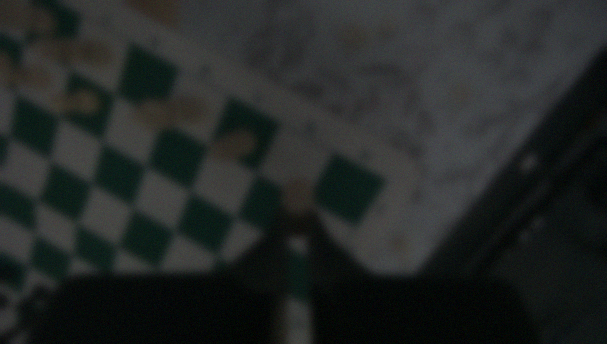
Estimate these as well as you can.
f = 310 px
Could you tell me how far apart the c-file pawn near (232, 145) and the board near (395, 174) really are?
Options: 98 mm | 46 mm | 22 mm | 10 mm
98 mm

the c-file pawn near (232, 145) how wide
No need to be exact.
15 mm

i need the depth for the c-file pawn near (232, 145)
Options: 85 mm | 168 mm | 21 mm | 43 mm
168 mm

